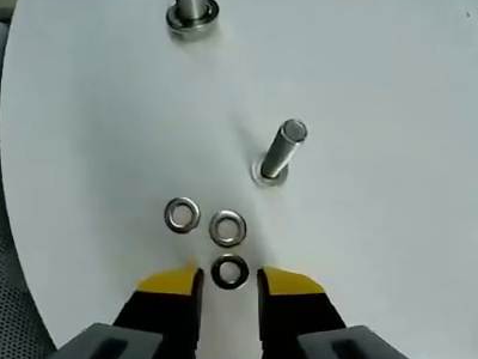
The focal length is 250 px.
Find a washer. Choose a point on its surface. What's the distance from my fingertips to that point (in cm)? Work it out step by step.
Where the fingertips would meet: pixel (238, 263), depth ≈ 12.8 cm
Washer: pixel (228, 257), depth ≈ 12.7 cm
Forward = object depth - fingertip depth = 12.7 - 12.8 = -0.1 cm
Right of the fingertips ≈ -0.6 cm
Down from the fingertips ≈ -0.4 cm
Straight-line distance = √(forward² + right² + down²) = √((-0.1)² + (-0.6)² + (-0.4)²) = 0.7 cm
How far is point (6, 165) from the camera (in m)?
0.145
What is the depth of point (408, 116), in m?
0.148
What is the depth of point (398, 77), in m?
0.157
